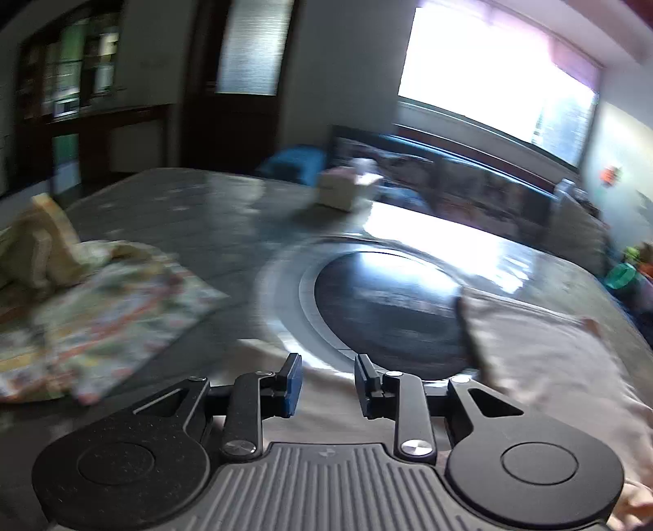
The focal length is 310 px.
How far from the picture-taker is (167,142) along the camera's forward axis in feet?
6.525

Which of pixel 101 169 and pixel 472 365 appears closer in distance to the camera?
pixel 472 365

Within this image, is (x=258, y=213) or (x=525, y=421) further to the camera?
(x=258, y=213)

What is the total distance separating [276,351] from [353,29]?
2138 mm

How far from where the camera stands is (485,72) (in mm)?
1988

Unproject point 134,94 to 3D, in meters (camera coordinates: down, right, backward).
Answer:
(-1.585, -1.610, -1.751)

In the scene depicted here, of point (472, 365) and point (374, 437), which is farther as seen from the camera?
point (472, 365)

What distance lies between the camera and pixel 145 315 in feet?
0.779

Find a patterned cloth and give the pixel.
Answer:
[102,323]

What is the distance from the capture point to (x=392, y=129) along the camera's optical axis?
1838 mm

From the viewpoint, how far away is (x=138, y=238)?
1.154ft

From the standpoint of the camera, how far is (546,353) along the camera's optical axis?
0.290 metres

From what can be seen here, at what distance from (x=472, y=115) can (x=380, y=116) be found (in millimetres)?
1164

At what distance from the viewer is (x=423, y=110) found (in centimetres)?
219.7

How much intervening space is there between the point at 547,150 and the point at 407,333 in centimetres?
321.0

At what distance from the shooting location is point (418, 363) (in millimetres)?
267

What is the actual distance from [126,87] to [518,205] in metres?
3.211

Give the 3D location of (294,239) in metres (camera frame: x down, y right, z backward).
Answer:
(-0.065, -0.047, -0.419)

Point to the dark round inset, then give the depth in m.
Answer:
(387, 311), 0.326 m
